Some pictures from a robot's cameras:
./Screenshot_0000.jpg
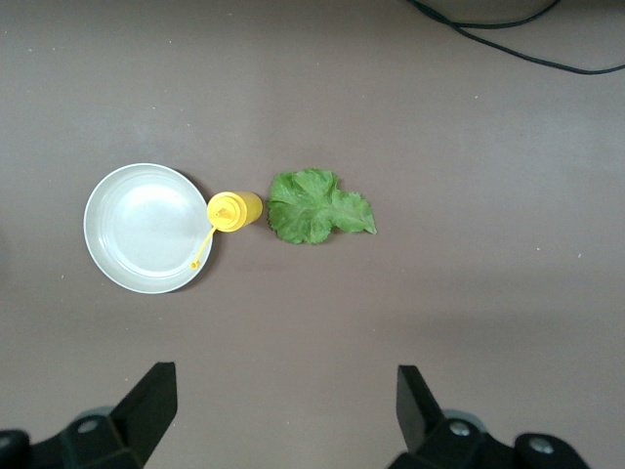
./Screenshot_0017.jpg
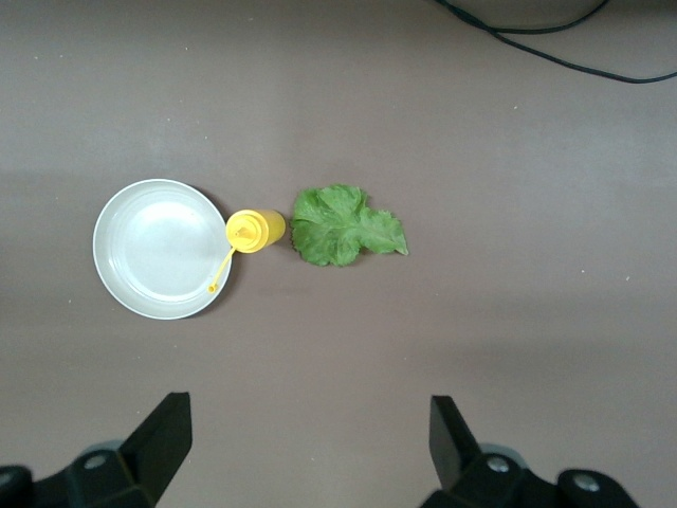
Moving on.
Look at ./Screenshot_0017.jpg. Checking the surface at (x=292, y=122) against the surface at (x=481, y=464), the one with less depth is the surface at (x=481, y=464).
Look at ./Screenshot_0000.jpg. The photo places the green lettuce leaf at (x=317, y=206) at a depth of 55.7cm.
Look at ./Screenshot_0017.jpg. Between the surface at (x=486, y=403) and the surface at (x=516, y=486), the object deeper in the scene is the surface at (x=486, y=403).
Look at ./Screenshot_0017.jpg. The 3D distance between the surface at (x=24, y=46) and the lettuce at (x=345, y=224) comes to 51.7cm.
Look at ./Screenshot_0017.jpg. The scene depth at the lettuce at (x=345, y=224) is 56.0cm.
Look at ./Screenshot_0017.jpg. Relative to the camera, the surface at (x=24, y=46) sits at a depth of 57.2cm.
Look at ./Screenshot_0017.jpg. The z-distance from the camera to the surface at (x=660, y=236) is 56.4cm.
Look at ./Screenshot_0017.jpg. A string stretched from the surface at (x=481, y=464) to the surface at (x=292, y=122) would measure 53.0cm.
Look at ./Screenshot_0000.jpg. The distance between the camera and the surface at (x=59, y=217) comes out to 59.7cm.
